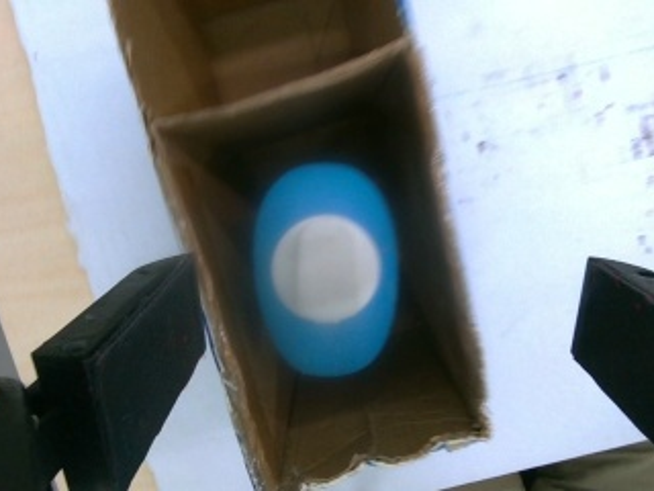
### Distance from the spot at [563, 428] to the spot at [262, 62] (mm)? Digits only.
357

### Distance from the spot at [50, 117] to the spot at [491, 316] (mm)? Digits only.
358

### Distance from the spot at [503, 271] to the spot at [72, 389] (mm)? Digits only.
314

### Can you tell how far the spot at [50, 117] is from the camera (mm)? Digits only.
330

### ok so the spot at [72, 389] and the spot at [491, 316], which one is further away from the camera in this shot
spot at [491, 316]

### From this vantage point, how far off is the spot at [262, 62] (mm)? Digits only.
312

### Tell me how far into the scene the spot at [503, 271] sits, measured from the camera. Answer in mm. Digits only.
328

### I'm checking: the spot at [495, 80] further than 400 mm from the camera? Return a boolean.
false

